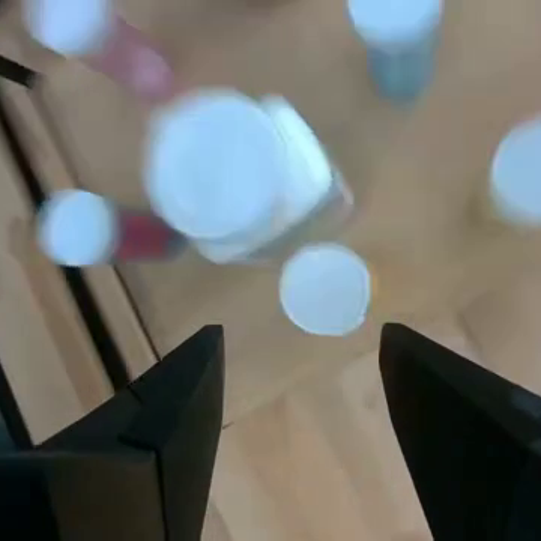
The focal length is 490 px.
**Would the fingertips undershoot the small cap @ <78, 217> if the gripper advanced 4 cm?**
yes

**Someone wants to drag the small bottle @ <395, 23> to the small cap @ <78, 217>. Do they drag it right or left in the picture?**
left

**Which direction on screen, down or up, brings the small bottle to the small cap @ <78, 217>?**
down

